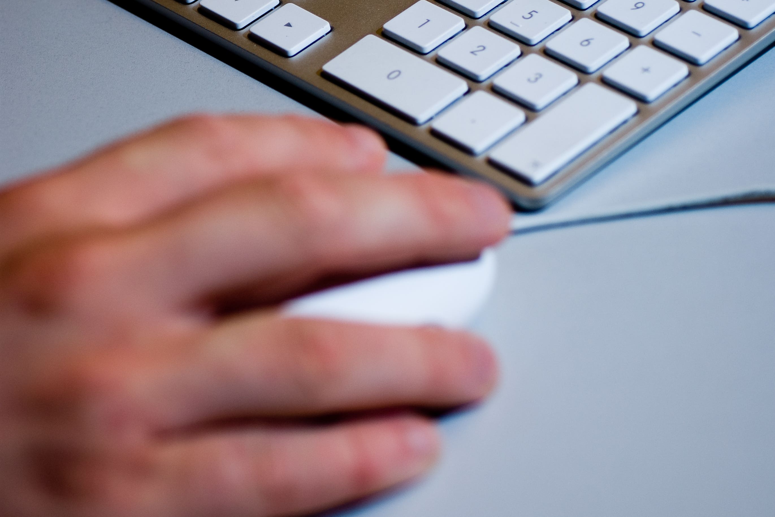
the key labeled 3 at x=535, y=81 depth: 12.9 inches.
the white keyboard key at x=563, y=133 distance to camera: 12.3 inches.
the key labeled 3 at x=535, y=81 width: 0.5 inches.
